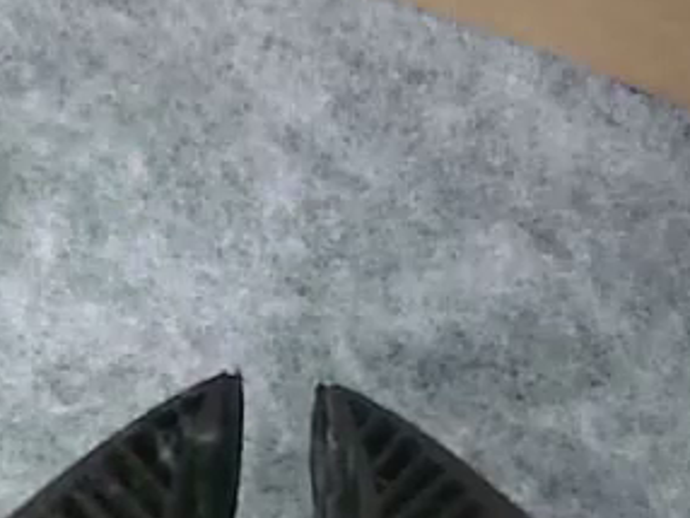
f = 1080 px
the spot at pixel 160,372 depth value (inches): 5
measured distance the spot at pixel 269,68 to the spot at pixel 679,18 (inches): 2
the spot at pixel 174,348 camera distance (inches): 6
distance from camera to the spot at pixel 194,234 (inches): 6
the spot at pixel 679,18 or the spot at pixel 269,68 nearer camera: spot at pixel 679,18
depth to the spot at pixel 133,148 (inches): 6
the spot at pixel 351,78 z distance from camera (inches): 6
